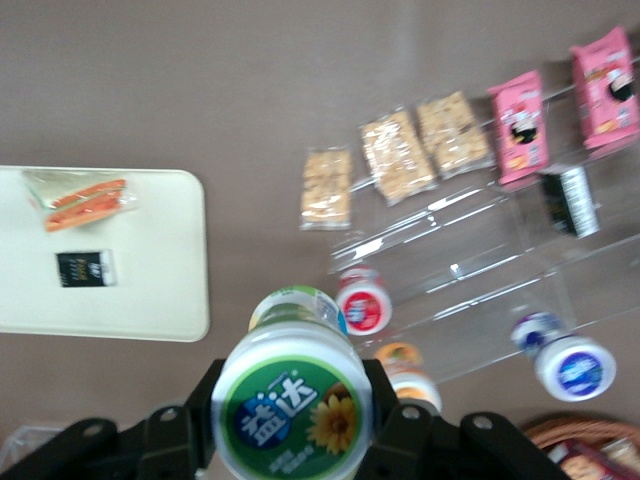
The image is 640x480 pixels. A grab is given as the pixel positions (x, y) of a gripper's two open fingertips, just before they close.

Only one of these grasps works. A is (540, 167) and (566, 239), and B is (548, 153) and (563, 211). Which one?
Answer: A

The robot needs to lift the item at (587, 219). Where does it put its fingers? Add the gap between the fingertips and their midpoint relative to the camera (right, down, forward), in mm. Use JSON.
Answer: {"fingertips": [[531, 209], [591, 182]], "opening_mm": 69, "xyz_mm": [263, -50, 426]}

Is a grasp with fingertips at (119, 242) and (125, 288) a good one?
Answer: No

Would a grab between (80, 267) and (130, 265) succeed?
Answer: No

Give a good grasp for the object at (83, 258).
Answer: [[86, 243], [94, 289]]

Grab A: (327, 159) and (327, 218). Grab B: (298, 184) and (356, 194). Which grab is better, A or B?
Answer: B

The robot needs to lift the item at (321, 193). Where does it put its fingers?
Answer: [[297, 186], [358, 189]]

